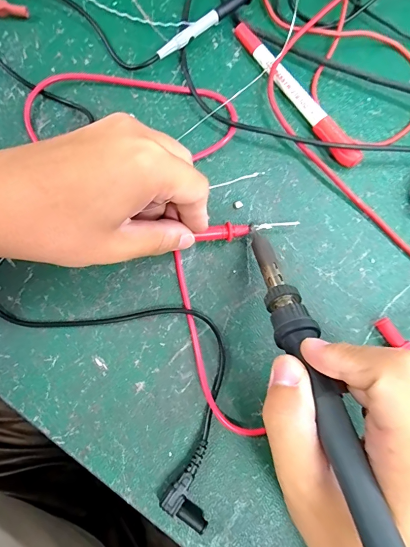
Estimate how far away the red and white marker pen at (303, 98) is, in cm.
26.9
